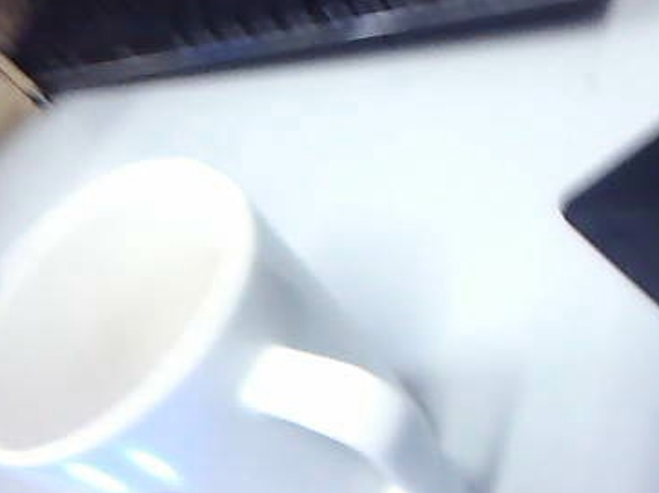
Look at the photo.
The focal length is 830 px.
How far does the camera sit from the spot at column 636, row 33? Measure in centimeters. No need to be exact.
33 cm
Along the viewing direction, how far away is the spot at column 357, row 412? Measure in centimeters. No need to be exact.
17 cm
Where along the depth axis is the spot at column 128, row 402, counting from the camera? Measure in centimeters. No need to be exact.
17 cm
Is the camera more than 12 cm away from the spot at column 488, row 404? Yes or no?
Yes
